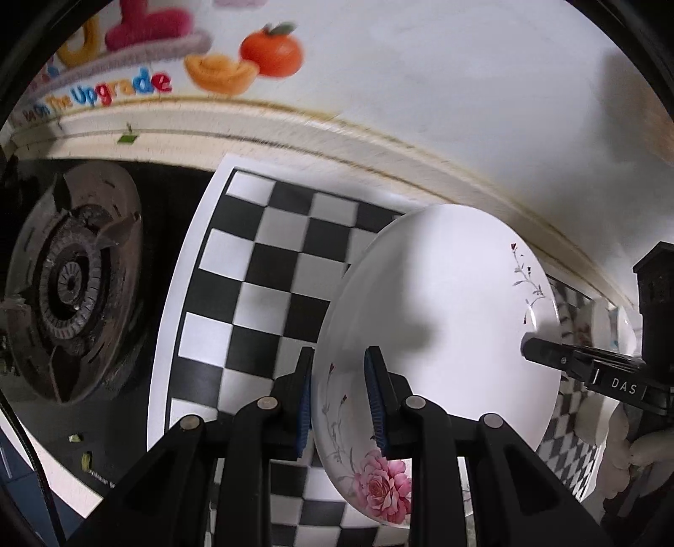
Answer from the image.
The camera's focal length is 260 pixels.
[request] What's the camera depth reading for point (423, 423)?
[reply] Looks like 2.6 in.
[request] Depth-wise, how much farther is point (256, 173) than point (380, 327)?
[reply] About 3.8 in.
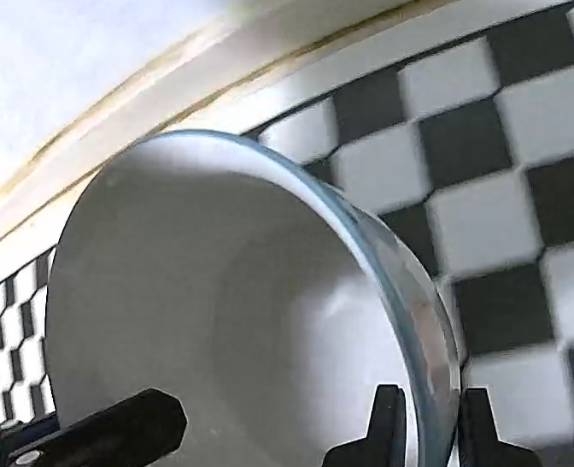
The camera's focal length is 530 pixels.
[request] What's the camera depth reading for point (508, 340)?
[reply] Looks like 7.5 in.
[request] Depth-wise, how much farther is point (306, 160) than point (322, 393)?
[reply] About 4.5 in.
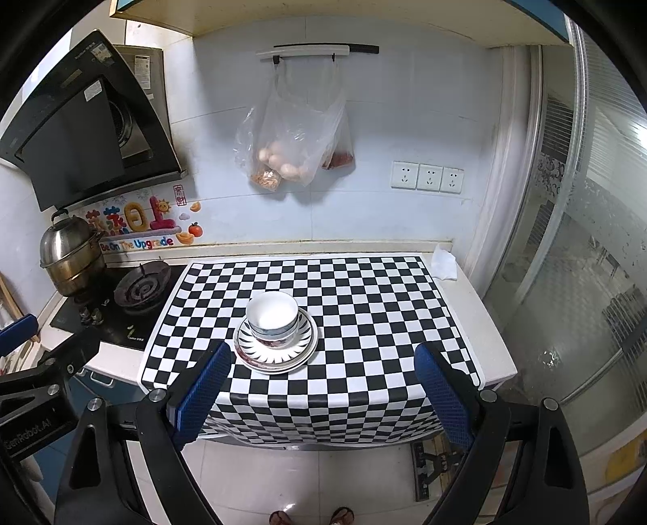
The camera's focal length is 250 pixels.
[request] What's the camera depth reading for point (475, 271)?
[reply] Looks like 30.5 in.
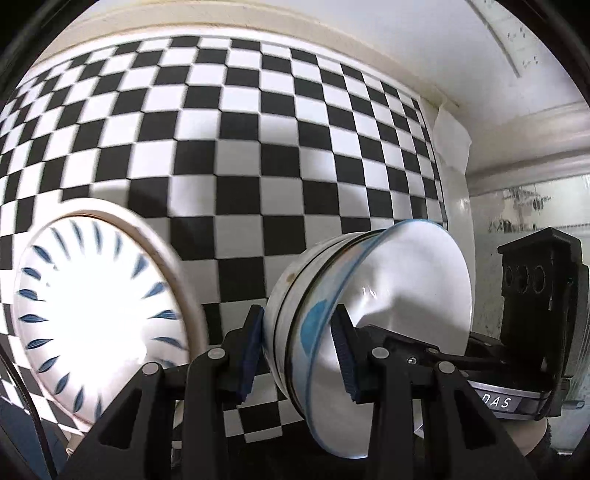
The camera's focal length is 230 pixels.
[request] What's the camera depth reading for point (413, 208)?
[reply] Looks like 11.6 in.
